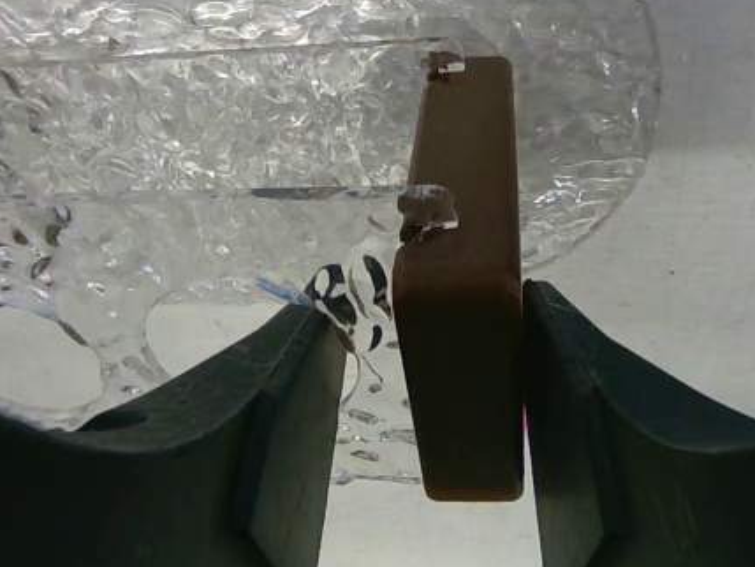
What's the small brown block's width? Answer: That'd be about 1.9 centimeters.
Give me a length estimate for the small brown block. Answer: It's about 8.6 centimeters long.
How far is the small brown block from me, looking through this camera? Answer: It's 10.3 centimeters away.
